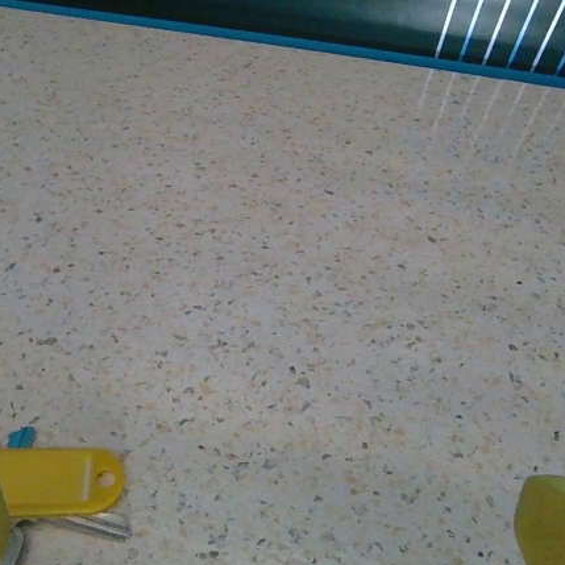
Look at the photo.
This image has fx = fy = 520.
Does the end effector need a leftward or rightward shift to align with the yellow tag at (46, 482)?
left
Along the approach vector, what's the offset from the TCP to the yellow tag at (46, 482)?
about 2.0in
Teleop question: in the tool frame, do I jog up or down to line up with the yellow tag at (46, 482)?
down
